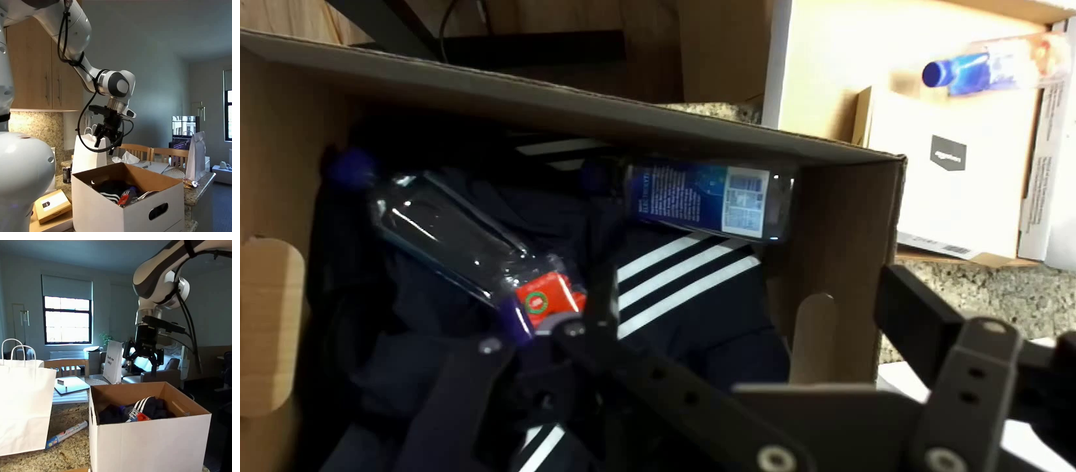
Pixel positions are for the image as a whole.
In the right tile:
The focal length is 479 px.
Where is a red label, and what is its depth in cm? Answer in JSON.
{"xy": [551, 295], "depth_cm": 35.5}
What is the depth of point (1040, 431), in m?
0.115
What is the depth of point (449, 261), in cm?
38.7
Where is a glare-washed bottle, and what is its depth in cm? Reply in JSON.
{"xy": [998, 68], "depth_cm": 59.1}
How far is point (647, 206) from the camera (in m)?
0.373
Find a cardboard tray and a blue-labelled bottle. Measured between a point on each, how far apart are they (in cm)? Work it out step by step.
Cardboard tray: at (840, 51), depth ~ 56.3 cm
Blue-labelled bottle: at (700, 197), depth ~ 36.6 cm
Difference across the image ~ 25.9 cm
Depth difference = 56.3 - 36.6 = 19.7 cm
Total distance = sqrt(difference across the image**2 + depth difference**2) = sqrt(25.9**2 + 19.7**2) = 32.5 cm
